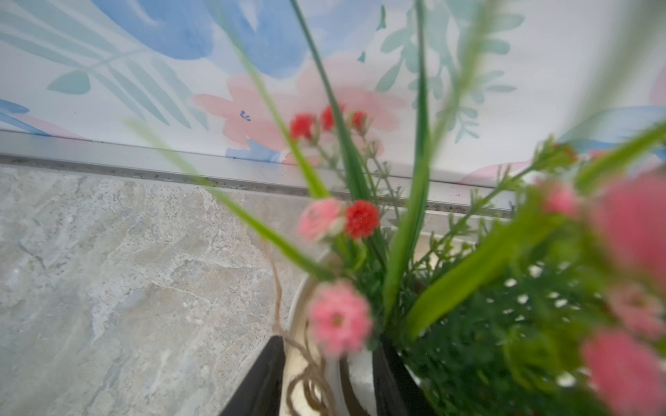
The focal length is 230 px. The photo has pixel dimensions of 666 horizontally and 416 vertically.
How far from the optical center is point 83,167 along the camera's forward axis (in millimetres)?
194

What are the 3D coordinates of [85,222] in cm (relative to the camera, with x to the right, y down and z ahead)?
(-19.0, 0.8, 18.1)

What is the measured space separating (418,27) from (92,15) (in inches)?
6.32

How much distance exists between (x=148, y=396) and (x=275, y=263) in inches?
4.48

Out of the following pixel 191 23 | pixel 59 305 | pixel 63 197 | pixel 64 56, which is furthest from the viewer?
pixel 63 197

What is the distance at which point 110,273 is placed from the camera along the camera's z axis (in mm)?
173

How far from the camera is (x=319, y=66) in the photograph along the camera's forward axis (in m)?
0.133

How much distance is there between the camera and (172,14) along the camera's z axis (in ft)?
0.370

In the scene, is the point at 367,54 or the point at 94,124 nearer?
the point at 367,54

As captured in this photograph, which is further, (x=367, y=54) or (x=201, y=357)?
(x=201, y=357)

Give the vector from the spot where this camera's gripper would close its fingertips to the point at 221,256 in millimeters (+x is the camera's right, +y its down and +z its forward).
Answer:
(-85, -17, 89)

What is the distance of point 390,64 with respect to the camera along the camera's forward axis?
130 millimetres

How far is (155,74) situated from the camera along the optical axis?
145 millimetres

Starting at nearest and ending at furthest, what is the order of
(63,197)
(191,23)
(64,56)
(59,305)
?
(191,23), (64,56), (59,305), (63,197)

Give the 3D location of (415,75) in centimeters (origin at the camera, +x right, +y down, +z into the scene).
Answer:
(5.0, -7.4, 13.5)

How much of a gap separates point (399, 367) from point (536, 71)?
0.160 m

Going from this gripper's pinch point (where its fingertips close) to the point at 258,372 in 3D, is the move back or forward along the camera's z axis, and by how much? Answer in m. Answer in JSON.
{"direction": "back", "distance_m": 0.023}

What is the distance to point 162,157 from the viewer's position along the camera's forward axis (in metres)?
0.208

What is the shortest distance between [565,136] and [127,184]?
0.345 meters

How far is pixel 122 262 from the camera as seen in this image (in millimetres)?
176

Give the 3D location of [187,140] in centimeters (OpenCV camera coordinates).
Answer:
(-12.4, -5.8, 20.4)

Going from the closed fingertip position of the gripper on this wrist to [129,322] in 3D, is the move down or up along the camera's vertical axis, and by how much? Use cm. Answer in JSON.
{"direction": "down", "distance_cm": 2.4}

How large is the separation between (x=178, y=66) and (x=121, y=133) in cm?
11.1

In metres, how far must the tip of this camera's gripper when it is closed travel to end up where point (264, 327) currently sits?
0.097

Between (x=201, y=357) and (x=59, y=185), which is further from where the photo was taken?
(x=59, y=185)

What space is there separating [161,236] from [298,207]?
0.110 meters

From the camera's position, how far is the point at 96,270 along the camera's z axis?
172 mm
